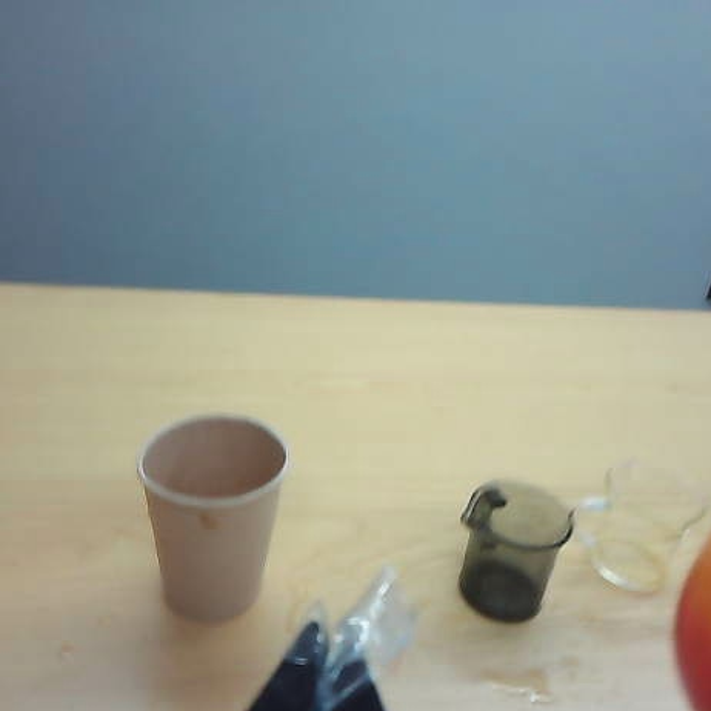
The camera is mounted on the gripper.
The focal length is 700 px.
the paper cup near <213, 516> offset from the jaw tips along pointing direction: 18.9 cm.
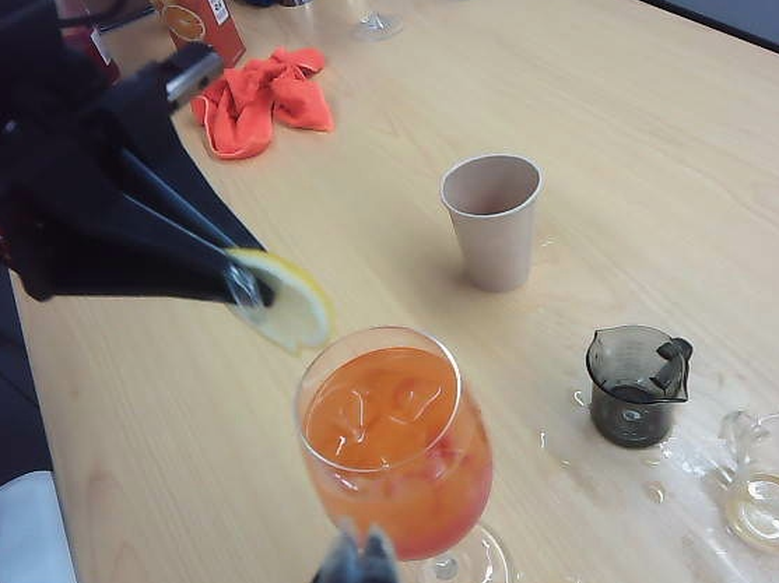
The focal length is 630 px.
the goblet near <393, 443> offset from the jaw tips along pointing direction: 11.5 cm.
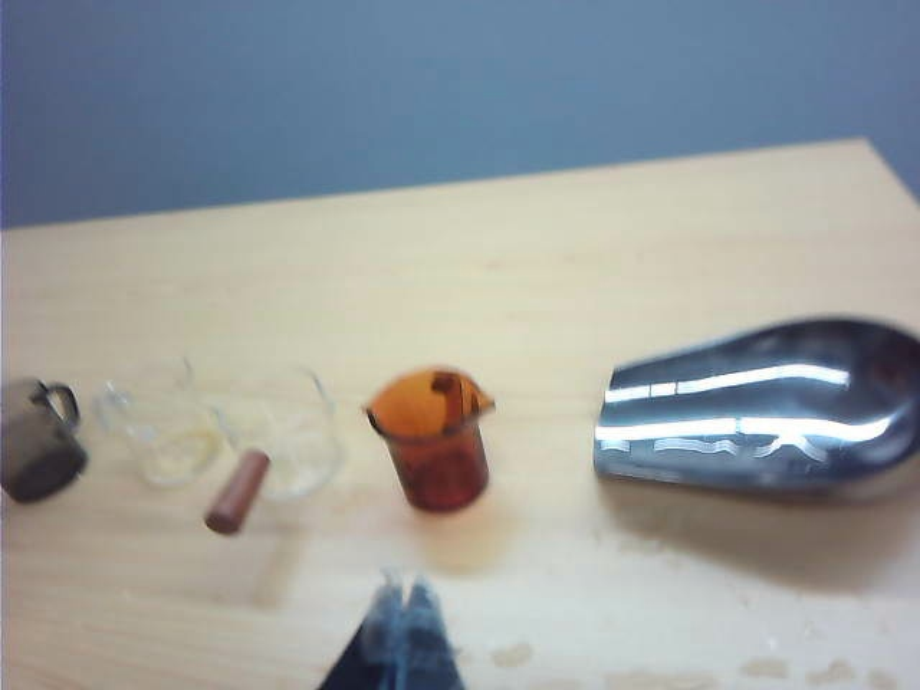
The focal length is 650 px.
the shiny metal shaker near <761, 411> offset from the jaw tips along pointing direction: 22.2 cm.
